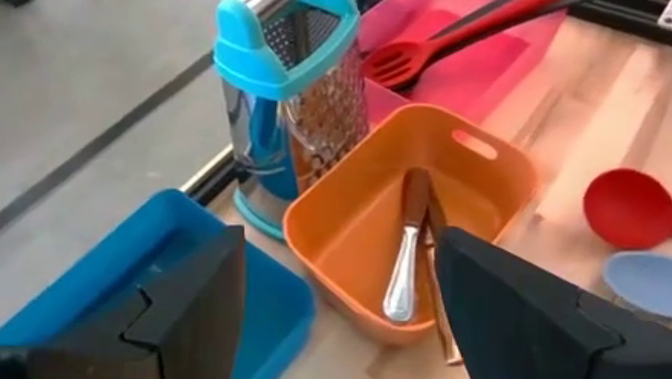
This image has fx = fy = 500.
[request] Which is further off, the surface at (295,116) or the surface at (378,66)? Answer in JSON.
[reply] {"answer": "surface at (378,66)"}
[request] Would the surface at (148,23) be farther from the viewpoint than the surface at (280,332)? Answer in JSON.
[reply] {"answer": true}
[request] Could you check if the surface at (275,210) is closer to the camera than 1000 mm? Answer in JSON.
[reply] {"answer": true}
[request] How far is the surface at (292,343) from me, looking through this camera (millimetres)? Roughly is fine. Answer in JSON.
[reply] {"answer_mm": 396}
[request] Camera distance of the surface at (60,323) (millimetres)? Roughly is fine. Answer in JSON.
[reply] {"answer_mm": 420}
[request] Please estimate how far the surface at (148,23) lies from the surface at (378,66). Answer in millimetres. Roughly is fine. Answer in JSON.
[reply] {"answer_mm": 1940}
